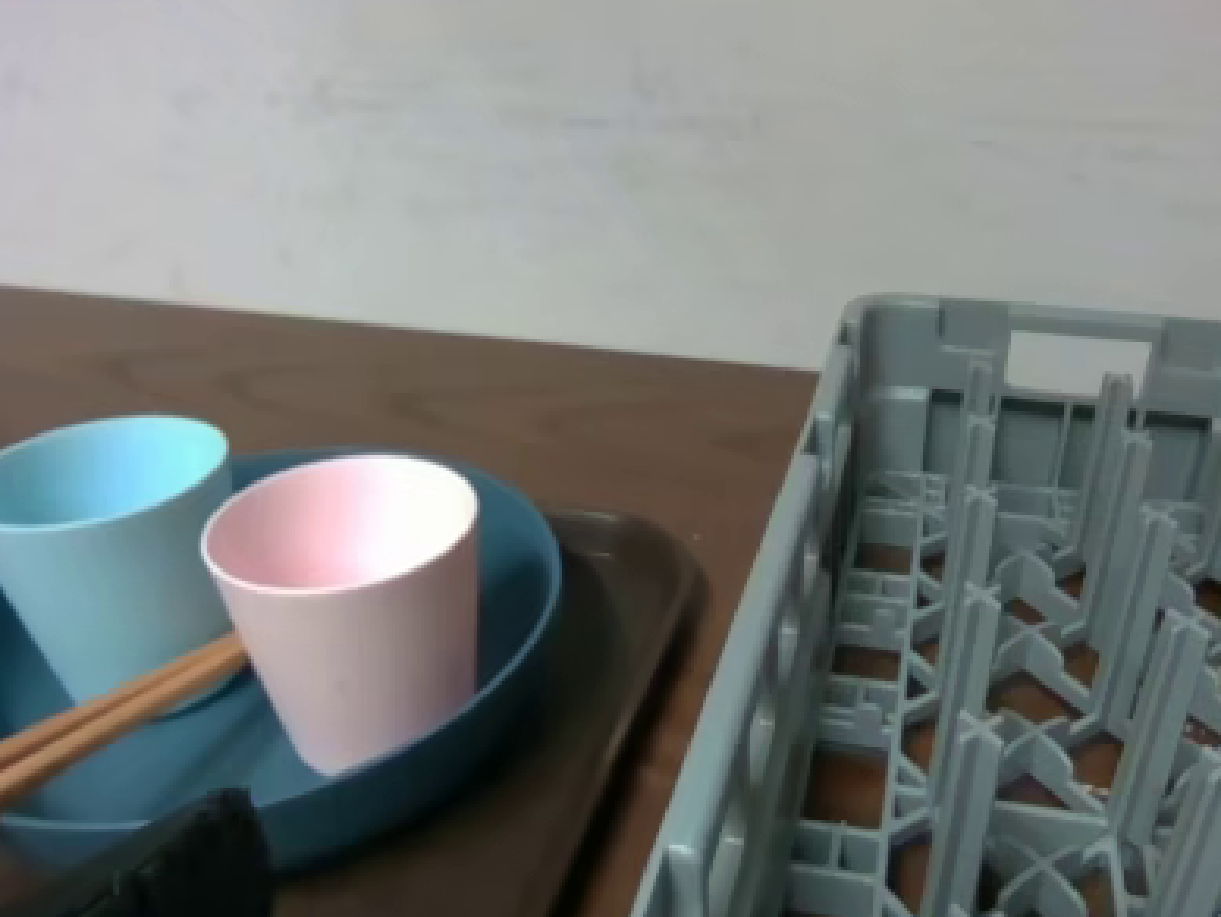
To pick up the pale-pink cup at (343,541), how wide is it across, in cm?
about 6.9 cm
